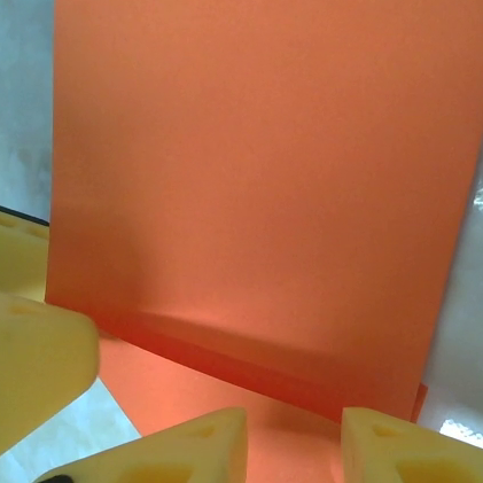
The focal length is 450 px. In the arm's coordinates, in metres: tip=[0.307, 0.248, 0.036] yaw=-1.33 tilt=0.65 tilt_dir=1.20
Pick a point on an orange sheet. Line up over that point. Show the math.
Orange sheet: at (267, 138)
Going straight down, the gripper lands at: (341, 393)
Offset right in the picture ≈ -0.018 m
Offset up in the picture ≈ 0.063 m
Picture right, in the arm's axes = (cos(yaw), sin(yaw)) = (cos(-1.33), sin(-1.33)) = (0.238, -0.971)
Picture up, in the arm's axes = (-sin(yaw), cos(yaw)) = (0.971, 0.238)
Move = offset right × picture right + offset up × picture up = -0.018 × (0.238, -0.971) + 0.063 × (0.971, 0.238) = (0.057, 0.032) m
New position = tip + move = (0.307, 0.248) + (0.057, 0.032) = (0.364, 0.280) m
Length of the move = √(0.057² + 0.032²) = 0.065 m
Lined up already (within 0.02 m)? 0.065 ≥ 0.02, so no
